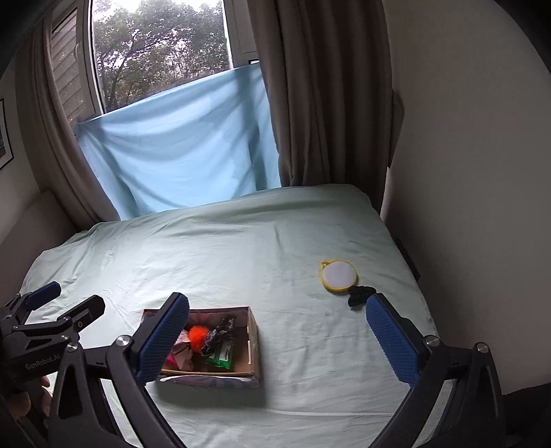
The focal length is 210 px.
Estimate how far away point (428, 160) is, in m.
0.575
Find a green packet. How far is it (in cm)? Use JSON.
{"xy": [220, 355], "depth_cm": 41.5}
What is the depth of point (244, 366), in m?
0.422
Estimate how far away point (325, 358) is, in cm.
41.7
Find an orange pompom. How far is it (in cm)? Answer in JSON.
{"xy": [198, 336], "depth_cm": 43.1}
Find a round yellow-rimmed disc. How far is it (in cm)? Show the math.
Pixel: (339, 275)
Edge pixels: (319, 273), (358, 280)
Size in the image = sqrt((358 - 319)^2 + (280 - 273)^2) = 40 px
Physical size ≈ 11.2 cm
Distance = focal length * physical size / size in the image = 210 * 11.2 / 40 = 58.8 cm
